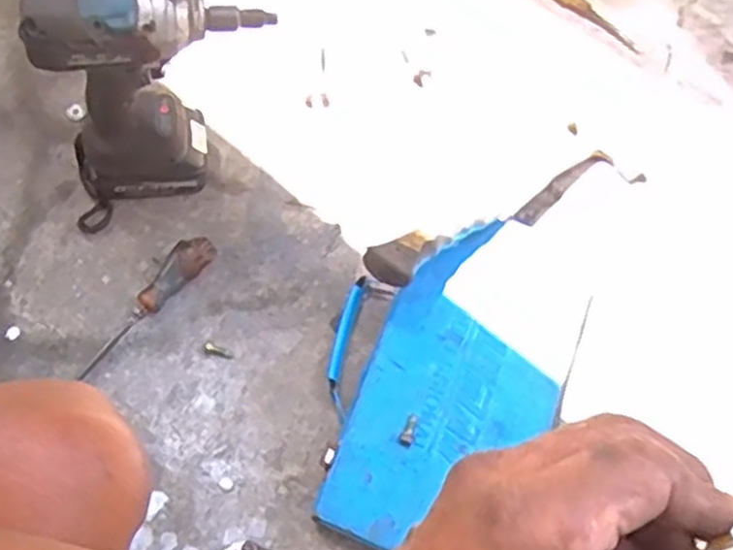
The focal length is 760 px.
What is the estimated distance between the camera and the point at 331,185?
75.9cm

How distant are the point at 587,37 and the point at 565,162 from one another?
163mm

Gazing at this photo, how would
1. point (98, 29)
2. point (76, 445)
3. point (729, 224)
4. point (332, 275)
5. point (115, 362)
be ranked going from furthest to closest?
1. point (729, 224)
2. point (332, 275)
3. point (115, 362)
4. point (98, 29)
5. point (76, 445)

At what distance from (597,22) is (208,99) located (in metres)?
0.43

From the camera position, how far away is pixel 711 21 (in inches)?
34.76

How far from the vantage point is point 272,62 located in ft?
2.44

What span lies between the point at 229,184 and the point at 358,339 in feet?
0.64

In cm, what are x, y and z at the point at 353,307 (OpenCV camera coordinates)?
(-1.4, 2.9, 69.1)

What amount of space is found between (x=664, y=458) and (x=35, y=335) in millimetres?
548

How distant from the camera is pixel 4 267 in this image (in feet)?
2.14

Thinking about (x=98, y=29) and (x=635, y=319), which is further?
(x=635, y=319)

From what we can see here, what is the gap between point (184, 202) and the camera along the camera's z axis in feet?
2.32

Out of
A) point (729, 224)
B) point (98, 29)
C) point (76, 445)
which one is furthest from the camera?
point (729, 224)

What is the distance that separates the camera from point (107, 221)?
0.68 meters

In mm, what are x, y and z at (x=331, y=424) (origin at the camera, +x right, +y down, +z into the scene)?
(-32, 127, 659)

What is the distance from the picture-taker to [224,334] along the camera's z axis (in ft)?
2.22

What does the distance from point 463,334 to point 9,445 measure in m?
0.42

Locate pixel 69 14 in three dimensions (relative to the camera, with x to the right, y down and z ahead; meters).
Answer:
(-0.197, -0.174, 0.478)

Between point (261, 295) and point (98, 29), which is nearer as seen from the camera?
point (98, 29)

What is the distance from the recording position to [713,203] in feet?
2.63

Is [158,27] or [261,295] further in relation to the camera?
[261,295]

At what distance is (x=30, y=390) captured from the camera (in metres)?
0.34

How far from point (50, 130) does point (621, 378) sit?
568 millimetres
